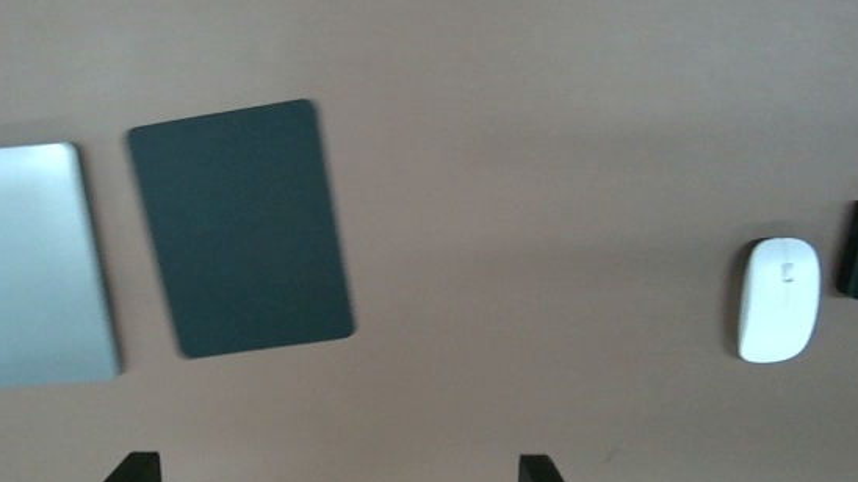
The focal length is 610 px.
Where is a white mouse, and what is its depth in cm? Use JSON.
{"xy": [782, 293], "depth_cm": 50.2}
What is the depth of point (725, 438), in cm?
56.4
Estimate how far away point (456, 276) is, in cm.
52.7
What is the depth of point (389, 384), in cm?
55.3
